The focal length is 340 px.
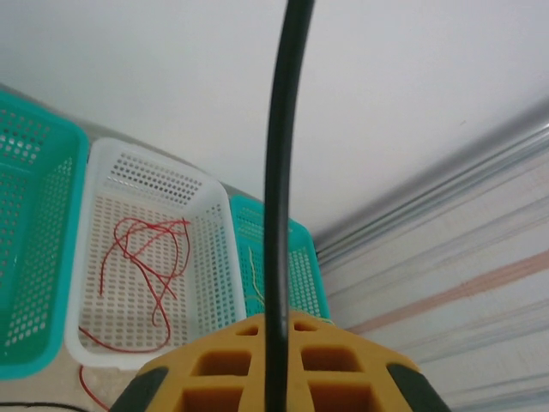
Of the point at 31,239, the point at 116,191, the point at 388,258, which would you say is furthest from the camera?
the point at 388,258

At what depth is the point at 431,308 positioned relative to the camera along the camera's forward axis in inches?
32.19

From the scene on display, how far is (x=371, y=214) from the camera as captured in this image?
1003 mm

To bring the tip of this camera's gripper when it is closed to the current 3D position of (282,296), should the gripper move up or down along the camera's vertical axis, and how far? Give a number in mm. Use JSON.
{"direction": "up", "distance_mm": 19}

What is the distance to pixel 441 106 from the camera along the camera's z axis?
0.731 m

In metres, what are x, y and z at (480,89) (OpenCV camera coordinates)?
(0.451, -0.245, 0.712)

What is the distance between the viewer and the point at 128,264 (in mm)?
558

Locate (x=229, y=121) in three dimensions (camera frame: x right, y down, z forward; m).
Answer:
(-0.082, -0.163, 0.661)

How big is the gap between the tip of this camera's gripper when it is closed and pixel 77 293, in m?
0.379

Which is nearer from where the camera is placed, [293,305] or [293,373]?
[293,373]

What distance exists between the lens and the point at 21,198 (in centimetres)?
49.3

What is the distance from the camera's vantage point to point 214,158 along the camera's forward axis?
74.0cm

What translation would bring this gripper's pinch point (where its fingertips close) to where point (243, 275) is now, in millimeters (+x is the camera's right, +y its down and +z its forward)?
(-64, 128, 660)

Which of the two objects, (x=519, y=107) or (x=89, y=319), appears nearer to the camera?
(x=89, y=319)

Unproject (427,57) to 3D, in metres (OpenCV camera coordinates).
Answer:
(0.293, -0.273, 0.620)

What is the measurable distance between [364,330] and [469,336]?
25.9 centimetres

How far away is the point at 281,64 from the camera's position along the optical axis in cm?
5.1

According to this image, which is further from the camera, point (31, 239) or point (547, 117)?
point (547, 117)

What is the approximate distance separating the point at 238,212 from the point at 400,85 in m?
0.424

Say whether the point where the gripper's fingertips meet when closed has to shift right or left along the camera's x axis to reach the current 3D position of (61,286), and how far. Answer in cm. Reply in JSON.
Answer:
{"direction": "left", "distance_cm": 24.0}

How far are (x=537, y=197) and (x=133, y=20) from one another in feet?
2.865

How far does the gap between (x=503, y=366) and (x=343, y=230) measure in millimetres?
515

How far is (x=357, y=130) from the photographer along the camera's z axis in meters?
0.745

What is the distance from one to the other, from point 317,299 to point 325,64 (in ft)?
1.609

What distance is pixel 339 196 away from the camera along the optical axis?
953mm

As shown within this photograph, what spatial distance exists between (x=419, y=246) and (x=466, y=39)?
50.0 centimetres

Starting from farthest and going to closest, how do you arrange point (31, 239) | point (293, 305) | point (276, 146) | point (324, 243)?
point (324, 243), point (293, 305), point (31, 239), point (276, 146)
